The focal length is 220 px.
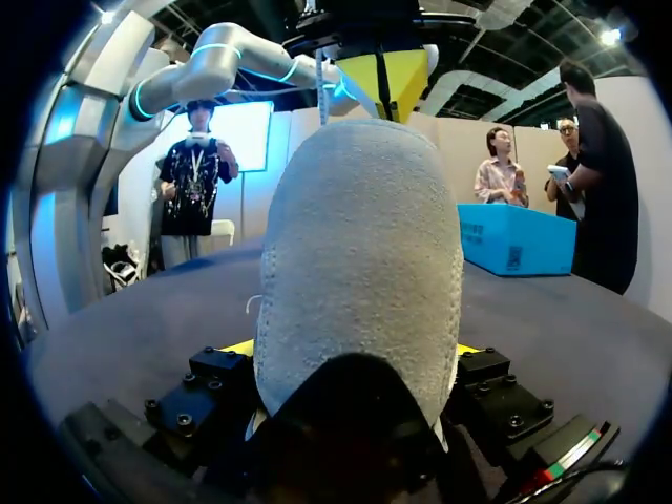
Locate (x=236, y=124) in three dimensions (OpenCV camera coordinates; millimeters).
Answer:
(-978, -1149, 1458)

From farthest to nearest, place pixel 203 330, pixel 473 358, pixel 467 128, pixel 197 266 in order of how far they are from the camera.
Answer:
pixel 467 128 > pixel 197 266 > pixel 203 330 > pixel 473 358

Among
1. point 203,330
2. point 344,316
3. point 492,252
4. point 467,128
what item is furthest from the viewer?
point 467,128

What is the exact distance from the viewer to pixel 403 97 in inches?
2.63

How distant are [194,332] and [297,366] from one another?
0.163 metres

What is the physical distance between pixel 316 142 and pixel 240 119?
2.036 meters

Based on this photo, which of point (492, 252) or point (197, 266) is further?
point (492, 252)

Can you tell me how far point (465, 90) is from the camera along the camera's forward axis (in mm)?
3307

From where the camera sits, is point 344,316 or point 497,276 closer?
point 344,316

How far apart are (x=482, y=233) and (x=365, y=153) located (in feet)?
1.529

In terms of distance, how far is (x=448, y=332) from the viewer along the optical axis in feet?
0.187

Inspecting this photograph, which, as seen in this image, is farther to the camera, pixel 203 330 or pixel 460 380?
pixel 203 330

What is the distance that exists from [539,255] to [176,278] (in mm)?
697

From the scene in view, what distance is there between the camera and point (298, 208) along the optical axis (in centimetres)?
6.1

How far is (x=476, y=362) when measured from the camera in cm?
7.0

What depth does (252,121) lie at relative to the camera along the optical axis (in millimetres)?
1486

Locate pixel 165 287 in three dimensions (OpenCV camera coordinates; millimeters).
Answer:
(-269, 42, 235)

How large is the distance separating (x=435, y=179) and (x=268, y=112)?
2.025 metres

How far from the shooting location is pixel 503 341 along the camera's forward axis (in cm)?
15.6

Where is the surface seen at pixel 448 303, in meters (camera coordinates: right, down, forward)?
(0.028, 0.013, 0.058)

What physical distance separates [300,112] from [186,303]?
2116mm

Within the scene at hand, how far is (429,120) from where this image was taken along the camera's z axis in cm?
172.4

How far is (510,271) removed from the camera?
36.0cm
